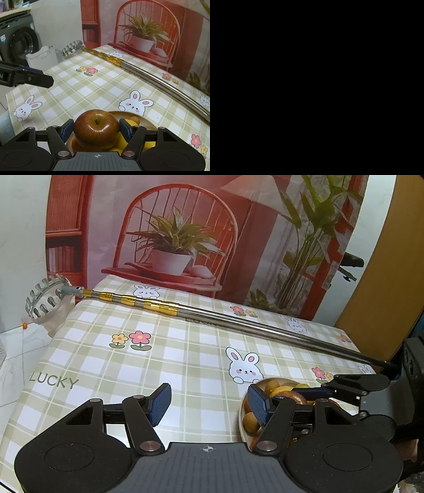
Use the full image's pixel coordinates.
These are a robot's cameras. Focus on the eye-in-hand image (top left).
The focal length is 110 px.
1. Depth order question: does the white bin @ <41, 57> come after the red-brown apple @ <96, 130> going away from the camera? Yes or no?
Yes.
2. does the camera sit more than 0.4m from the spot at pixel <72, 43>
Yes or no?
Yes.
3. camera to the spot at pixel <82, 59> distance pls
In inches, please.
I'd estimate 19in.
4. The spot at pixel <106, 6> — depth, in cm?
61cm, roughly.
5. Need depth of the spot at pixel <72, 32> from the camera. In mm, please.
Around 1193mm.
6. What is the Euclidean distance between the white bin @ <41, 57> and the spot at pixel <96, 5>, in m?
The distance is about 0.74m.
